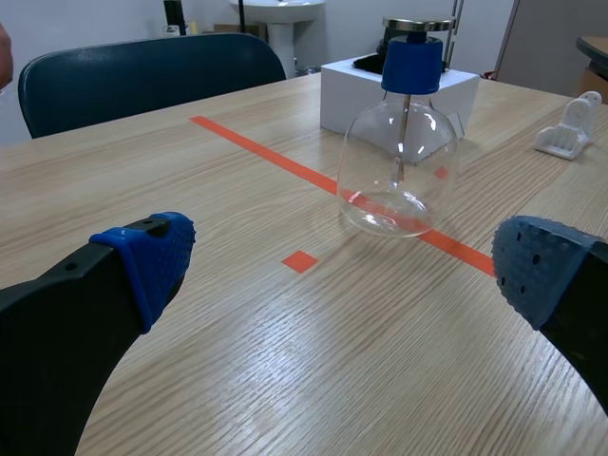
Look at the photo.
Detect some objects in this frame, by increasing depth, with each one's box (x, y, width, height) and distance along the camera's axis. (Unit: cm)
- clear glass bottle: [337, 94, 120, 143]; 26.4 cm
- white plastic clip: [534, 91, 68, 69]; 43.4 cm
- white box: [320, 57, 160, 81]; 44.5 cm
- dark blue chair: [18, 33, 267, 105]; 49.1 cm

